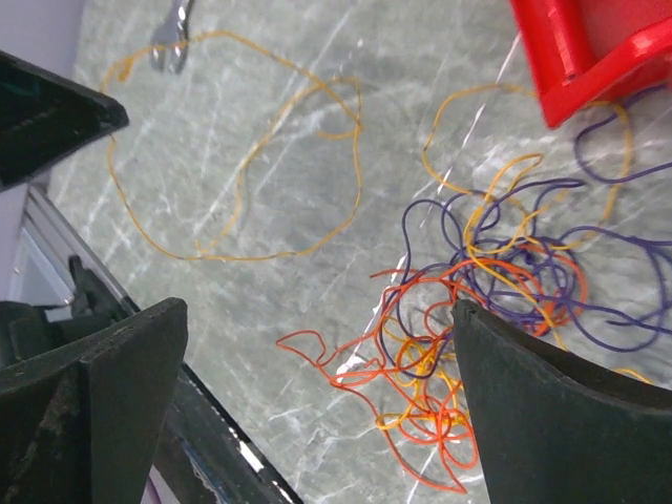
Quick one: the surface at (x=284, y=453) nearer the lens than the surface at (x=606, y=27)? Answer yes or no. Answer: No.
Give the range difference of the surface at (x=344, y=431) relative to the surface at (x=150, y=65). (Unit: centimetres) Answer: -12.6 centimeters.
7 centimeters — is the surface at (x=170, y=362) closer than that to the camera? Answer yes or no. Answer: No.
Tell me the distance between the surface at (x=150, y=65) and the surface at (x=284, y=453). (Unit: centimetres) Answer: 38.9 centimeters.
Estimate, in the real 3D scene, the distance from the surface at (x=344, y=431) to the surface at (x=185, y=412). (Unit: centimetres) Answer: 19.1 centimeters.
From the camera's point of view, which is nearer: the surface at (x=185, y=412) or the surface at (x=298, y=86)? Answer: The surface at (x=298, y=86).
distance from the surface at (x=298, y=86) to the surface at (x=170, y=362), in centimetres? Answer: 26.2 centimeters.
